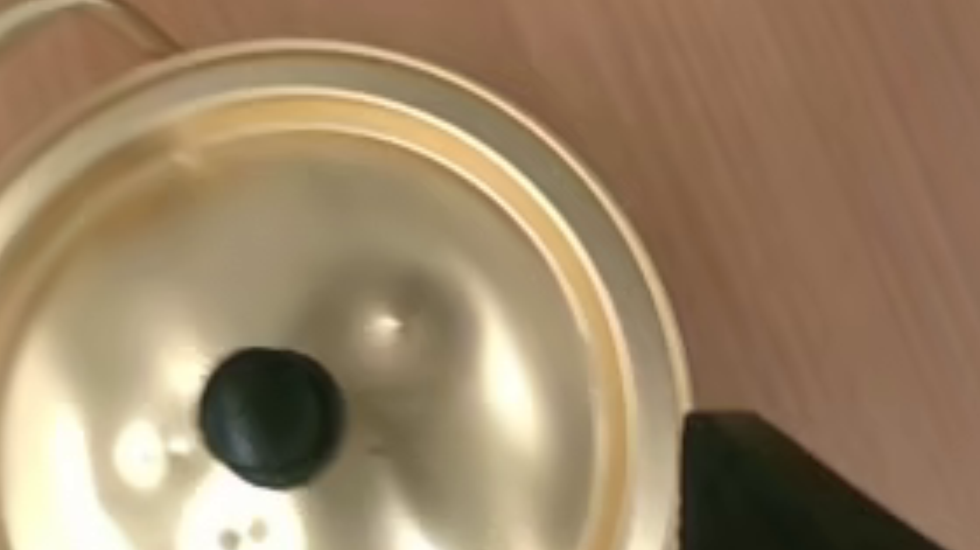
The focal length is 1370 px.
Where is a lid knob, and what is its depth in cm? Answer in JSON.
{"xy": [267, 401], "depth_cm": 25.5}
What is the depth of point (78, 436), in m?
0.28
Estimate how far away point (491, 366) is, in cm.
28.6
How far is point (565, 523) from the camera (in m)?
0.28
